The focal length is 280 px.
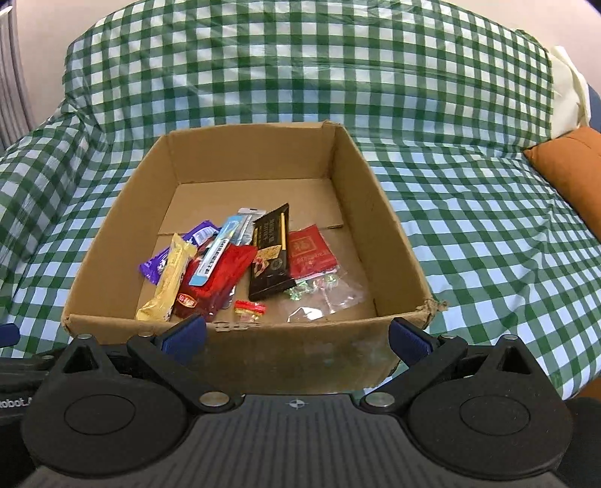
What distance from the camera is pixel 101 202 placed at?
459 millimetres

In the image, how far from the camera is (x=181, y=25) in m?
0.442

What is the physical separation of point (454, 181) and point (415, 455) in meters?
0.618

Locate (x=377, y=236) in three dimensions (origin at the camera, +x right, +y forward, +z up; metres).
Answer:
(0.079, 0.272, 0.014)

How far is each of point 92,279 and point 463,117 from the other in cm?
82.0

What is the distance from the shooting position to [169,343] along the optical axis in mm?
94

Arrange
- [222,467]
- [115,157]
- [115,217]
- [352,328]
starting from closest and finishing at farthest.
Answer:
[222,467] < [352,328] < [115,217] < [115,157]

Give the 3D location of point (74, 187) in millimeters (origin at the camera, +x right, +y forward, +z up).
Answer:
(-517, 481, 148)

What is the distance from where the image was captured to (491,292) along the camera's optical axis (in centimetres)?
33.3

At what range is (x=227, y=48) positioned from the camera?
1.600ft

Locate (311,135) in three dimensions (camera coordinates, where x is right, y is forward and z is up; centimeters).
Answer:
(1.9, 40.6, 17.7)

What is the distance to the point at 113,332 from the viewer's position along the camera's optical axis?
0.146m

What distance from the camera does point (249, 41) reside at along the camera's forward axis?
0.486m

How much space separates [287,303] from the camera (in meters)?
0.276

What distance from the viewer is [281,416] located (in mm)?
51

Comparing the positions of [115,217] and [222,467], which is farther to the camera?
[115,217]

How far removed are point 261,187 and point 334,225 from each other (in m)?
0.145

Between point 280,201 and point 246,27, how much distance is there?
17.05 inches

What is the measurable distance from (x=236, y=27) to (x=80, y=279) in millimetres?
593

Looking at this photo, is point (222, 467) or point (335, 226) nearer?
point (222, 467)

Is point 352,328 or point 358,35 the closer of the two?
point 352,328

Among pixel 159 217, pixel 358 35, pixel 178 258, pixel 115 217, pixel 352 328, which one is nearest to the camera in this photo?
pixel 352 328

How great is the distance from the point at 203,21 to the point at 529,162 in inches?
38.58
